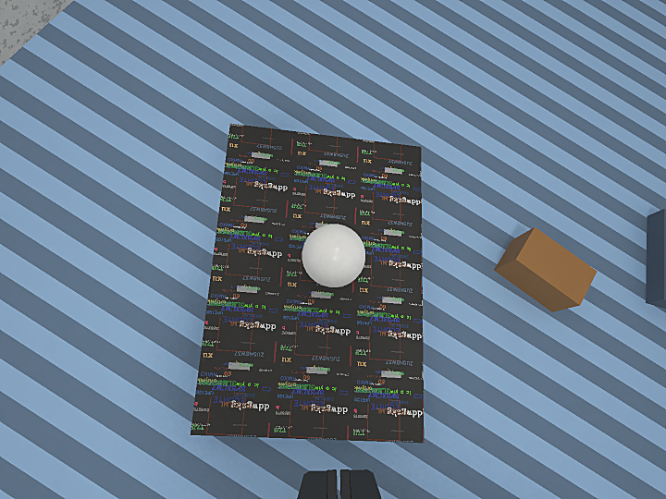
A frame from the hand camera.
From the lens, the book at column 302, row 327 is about 31.4cm away.
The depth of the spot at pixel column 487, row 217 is 37.8cm.
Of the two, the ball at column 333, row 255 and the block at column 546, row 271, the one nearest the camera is the ball.
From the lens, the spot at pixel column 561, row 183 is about 39.9cm away.
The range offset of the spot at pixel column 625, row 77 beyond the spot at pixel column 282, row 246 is 11.8cm.
